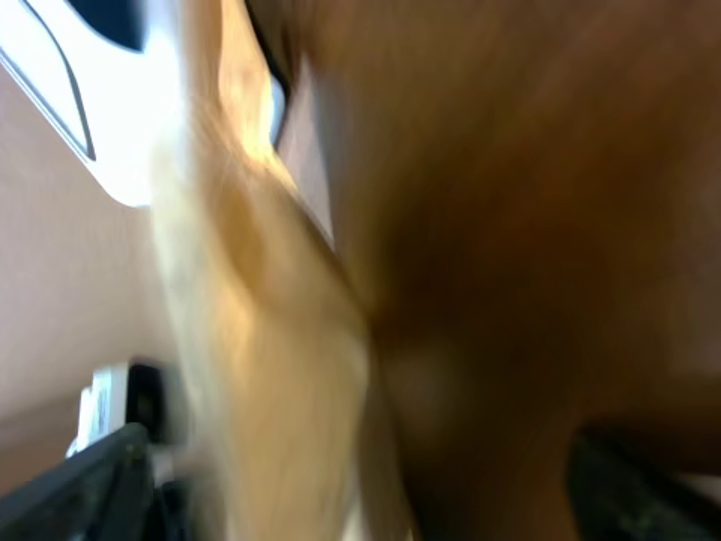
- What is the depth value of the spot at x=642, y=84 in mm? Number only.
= 65
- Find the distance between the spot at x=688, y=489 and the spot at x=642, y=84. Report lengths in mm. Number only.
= 56
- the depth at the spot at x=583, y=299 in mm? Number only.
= 83
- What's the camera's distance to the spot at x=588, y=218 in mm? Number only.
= 78
